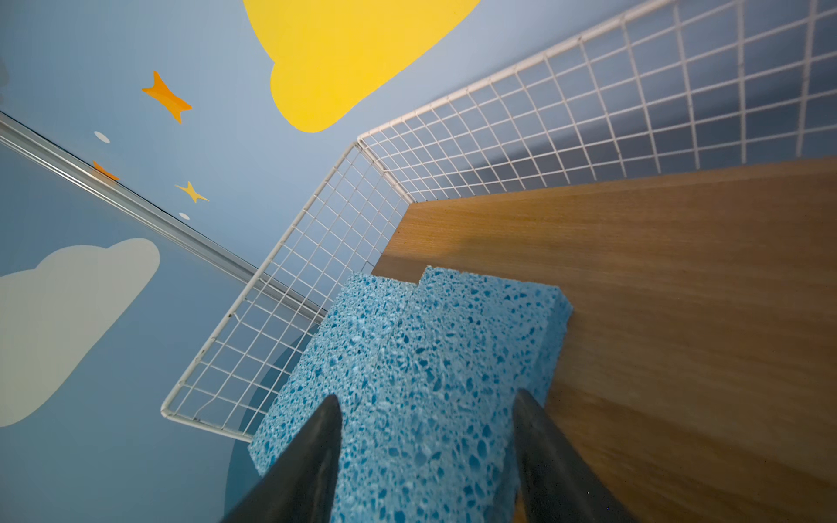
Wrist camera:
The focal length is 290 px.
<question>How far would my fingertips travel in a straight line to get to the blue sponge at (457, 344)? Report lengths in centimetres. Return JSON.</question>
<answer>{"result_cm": 3.5}</answer>
